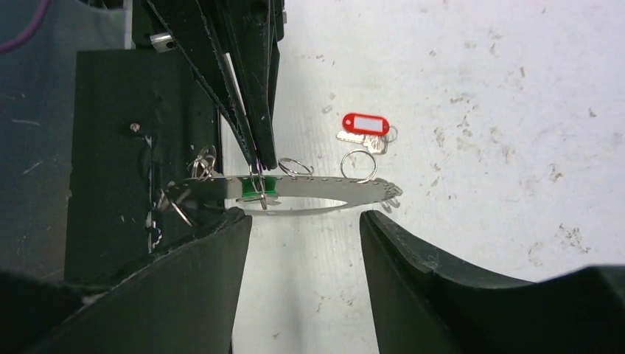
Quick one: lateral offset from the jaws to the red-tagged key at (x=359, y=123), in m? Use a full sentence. In the left-right direction, the red-tagged key at (x=359, y=123) is displaced from the claw by 0.054 meters right.
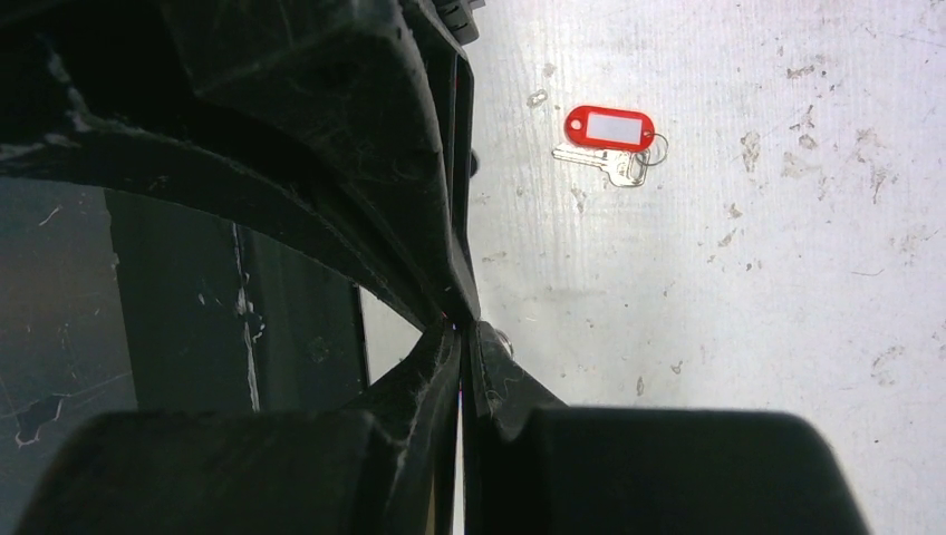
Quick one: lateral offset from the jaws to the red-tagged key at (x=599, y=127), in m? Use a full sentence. In the left-right direction, the red-tagged key at (x=599, y=127) is displaced from the claw by 0.075 meters right.
